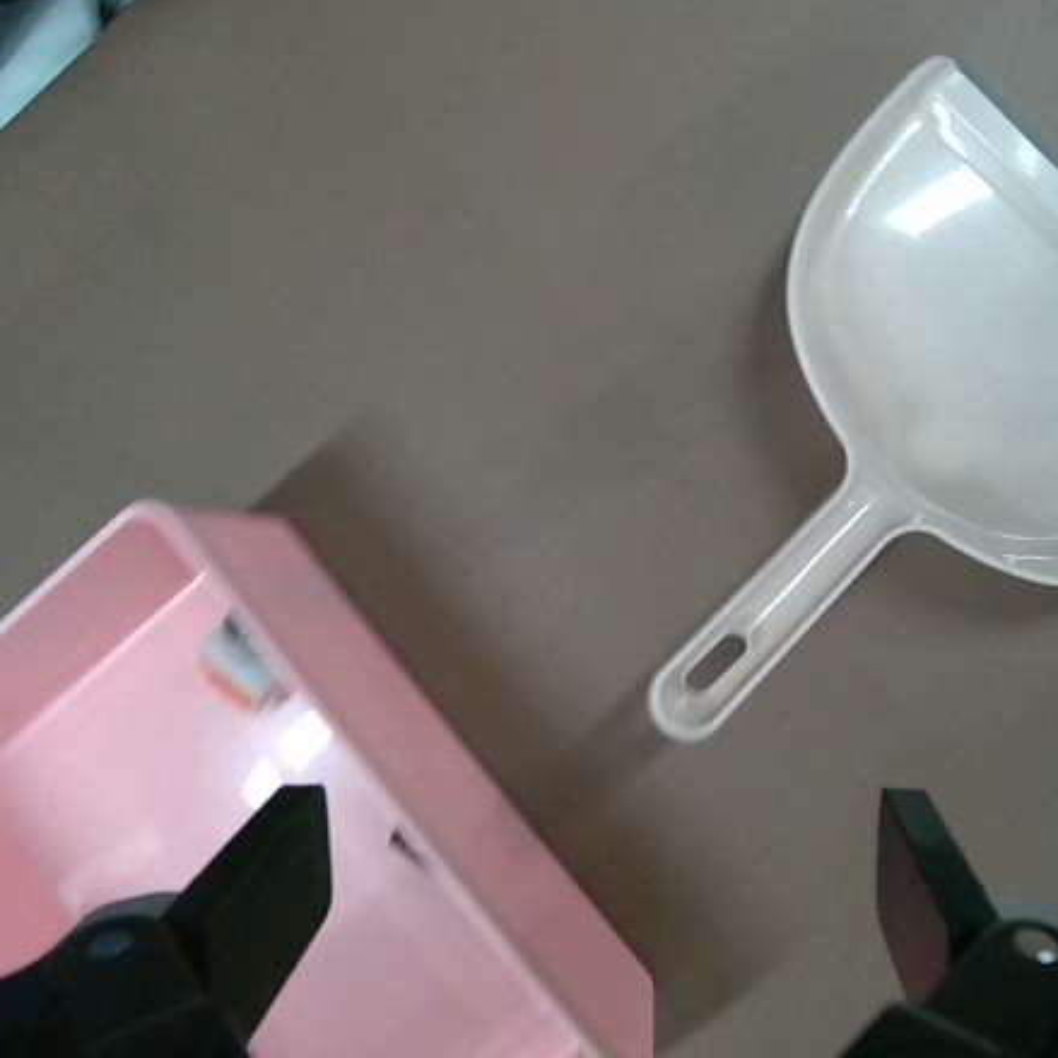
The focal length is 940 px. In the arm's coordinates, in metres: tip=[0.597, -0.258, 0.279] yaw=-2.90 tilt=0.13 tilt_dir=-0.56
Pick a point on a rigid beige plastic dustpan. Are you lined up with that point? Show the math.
Rigid beige plastic dustpan: pixel (1032, 401)
Spot straight below the gripper: (696, 623)
Error right in the picture ≈ 0.155 m
Error up in the picture ≈ 0.100 m
Picture right, in the arm's axes = (cos(yaw), sin(yaw)) = (cos(-2.90), sin(-2.90)) = (-0.971, -0.239)
Picture up, in the arm's axes = (-sin(yaw), cos(yaw)) = (0.239, -0.971)
Move = error right · picture right + error up · picture up = 0.155 · (-0.971, -0.239) + 0.100 · (0.239, -0.971) = (-0.127, -0.134) m
Goal = tip + move = (0.597, -0.258) + (-0.127, -0.134) = (0.470, -0.392) m
Distance to move = √((-0.127)² + (-0.134)²) = 0.185 m
Lined up (within 0.02 m)? 0.185 ≥ 0.02, so no
